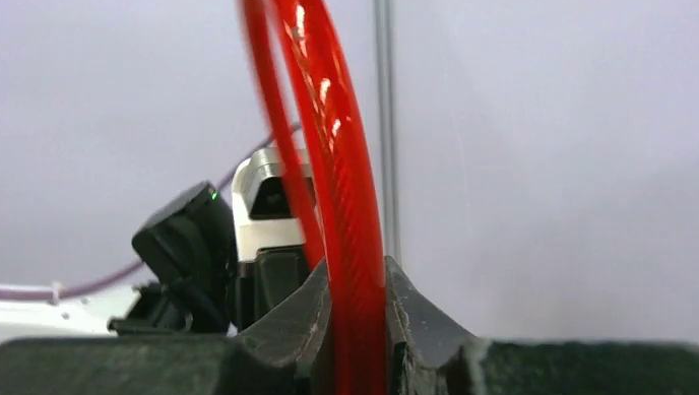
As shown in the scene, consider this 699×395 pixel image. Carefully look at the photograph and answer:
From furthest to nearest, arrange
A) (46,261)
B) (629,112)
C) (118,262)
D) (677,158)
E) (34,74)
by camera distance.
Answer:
(118,262)
(46,261)
(34,74)
(629,112)
(677,158)

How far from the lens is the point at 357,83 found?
0.919 m

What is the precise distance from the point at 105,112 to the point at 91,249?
0.725 feet

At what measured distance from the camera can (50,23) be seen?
624 millimetres

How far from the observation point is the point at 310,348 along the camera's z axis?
0.243 feet

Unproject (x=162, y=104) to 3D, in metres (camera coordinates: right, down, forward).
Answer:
(-0.304, -0.151, 0.725)

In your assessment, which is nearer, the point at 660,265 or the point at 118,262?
the point at 660,265

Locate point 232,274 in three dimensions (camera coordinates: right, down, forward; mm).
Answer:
(-84, 56, 317)

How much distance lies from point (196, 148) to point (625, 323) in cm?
74.6

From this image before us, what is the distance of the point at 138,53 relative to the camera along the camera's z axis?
2.263 feet

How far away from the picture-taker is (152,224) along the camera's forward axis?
1.002 ft

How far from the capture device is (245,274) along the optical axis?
0.259 m

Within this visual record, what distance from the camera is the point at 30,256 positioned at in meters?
0.671

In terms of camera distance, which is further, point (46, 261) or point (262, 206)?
point (46, 261)

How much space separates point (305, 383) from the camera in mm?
58

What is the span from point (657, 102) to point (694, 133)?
5.8 centimetres

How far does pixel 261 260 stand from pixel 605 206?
1.873ft

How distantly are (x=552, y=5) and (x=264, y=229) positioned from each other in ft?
1.911

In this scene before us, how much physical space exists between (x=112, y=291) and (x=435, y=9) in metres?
0.706

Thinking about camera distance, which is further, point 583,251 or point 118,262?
point 118,262

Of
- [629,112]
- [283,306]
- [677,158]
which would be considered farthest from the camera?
[629,112]

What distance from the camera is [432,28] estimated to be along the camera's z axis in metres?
0.823

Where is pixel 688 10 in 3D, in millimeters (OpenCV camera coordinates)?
(393, -217, 499)
